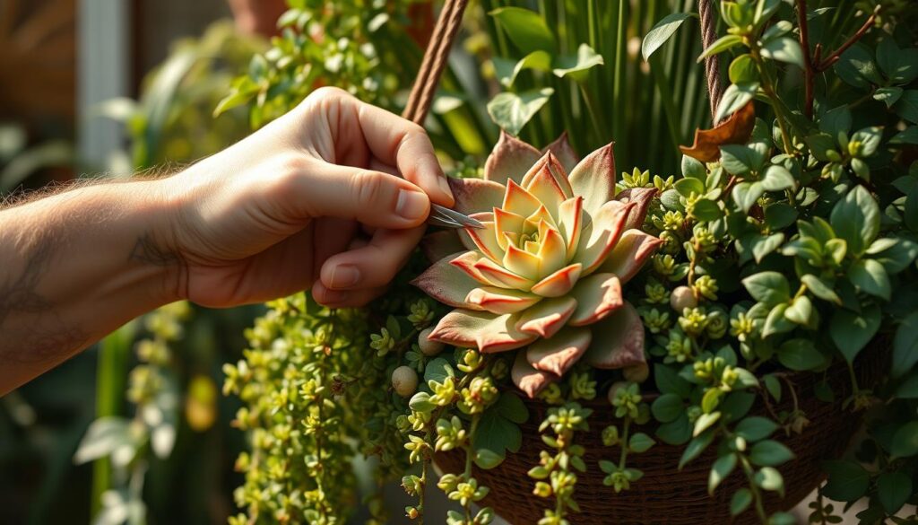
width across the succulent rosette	13.5 cm.
